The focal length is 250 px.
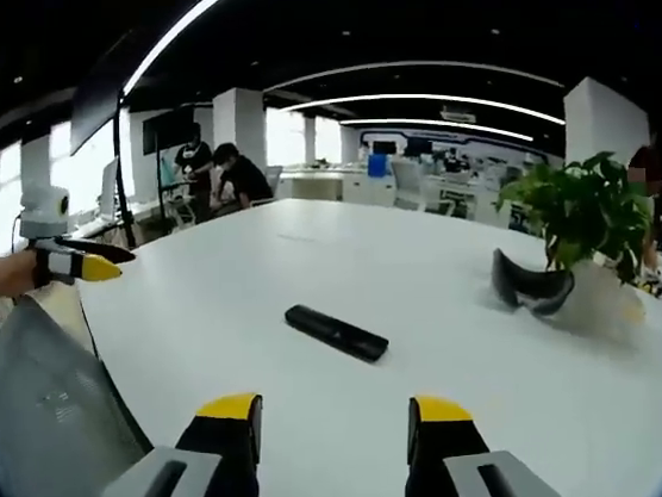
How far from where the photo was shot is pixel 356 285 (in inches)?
17.74

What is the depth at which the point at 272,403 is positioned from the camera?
0.703 feet

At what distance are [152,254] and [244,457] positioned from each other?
0.798 metres

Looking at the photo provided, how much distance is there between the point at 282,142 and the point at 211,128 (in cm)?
164.1

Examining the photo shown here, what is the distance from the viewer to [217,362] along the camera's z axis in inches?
10.40

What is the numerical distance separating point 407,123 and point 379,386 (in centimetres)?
644.4

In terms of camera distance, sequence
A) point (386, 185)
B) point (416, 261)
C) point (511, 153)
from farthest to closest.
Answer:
point (511, 153)
point (386, 185)
point (416, 261)

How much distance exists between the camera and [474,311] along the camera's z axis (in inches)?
14.07

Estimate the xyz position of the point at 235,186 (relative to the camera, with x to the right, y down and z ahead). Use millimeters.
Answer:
(-932, -624, 2294)

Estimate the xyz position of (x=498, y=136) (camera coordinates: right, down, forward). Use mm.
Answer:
(3808, -2707, 4445)

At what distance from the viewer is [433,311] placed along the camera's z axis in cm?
36.4

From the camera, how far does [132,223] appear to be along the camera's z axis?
0.827 metres

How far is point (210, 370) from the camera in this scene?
25.2 cm

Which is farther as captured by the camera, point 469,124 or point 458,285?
point 469,124

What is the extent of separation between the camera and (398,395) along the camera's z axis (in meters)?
0.223

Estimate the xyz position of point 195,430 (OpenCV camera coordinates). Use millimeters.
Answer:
(-50, 64, 63)

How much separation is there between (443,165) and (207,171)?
4.406 m

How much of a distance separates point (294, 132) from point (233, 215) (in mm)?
4954

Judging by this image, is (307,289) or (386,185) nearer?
(307,289)

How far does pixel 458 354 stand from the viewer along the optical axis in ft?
0.888

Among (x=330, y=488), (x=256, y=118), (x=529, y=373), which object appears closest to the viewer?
(x=330, y=488)

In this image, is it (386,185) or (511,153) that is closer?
(386,185)

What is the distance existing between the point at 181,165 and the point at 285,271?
2495 millimetres
